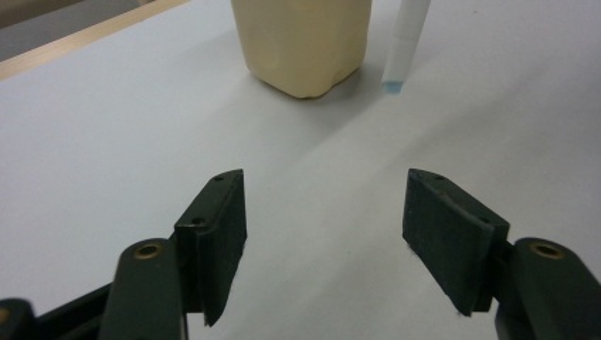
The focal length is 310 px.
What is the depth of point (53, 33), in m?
1.90
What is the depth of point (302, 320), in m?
0.15
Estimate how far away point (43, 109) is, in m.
0.27
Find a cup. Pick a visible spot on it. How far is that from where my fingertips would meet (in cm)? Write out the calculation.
Where the fingertips would meet: at (326, 190), depth ≈ 11.4 cm
Cup: at (305, 43), depth ≈ 19.9 cm
Ahead = object depth − fingertip depth = 19.9 − 11.4 = 8.5 cm
Right of the fingertips ≈ -0.6 cm
Down from the fingertips ≈ -9.0 cm
Total distance = √(ahead² + right² + down²) = √(8.5² + (-0.6)² + (-9.0)²) = 12.4 cm
